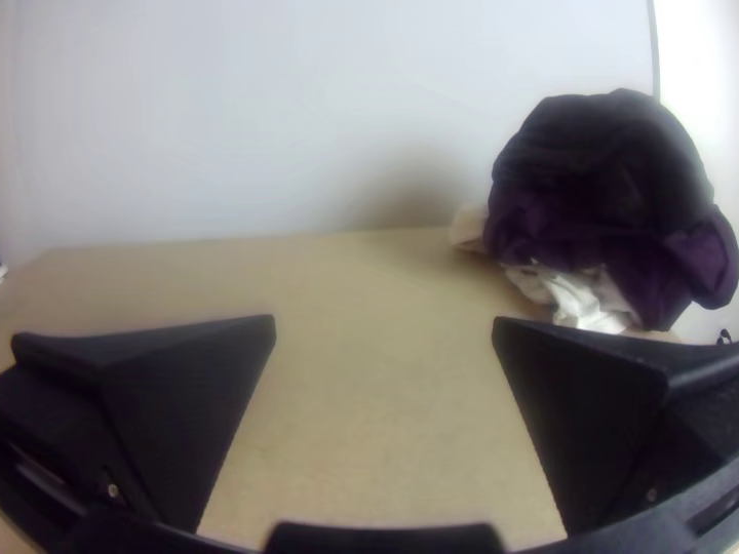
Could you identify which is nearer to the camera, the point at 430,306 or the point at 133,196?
the point at 430,306

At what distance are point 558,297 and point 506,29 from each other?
50.9 cm

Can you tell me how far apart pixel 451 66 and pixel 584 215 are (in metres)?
0.432

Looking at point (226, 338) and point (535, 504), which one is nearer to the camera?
point (226, 338)

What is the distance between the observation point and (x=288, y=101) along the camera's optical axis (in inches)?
23.29

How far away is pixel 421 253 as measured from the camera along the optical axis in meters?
0.478

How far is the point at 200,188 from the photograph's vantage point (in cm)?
68.8

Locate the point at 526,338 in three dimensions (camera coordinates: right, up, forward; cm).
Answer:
(4.0, -1.7, 8.5)

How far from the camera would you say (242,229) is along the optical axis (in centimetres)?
72.5

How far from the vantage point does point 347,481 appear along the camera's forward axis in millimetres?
197

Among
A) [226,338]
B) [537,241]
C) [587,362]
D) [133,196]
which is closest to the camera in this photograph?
[587,362]

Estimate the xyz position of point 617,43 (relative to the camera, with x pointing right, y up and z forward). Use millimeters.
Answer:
(497, 452, 456)

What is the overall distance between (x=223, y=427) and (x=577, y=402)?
0.271 ft

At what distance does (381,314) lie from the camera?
361mm

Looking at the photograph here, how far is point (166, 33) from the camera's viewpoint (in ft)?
1.713

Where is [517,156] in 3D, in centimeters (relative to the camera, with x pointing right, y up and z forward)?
(14.2, 11.3, 30.2)

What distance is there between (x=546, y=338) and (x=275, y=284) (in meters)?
0.395

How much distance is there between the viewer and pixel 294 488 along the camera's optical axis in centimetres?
19.2

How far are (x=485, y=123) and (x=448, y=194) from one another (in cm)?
15.6

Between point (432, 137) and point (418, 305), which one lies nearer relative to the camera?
point (418, 305)

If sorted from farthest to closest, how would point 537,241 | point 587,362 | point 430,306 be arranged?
1. point 430,306
2. point 537,241
3. point 587,362

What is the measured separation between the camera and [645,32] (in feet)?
1.393

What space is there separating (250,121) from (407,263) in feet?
1.410
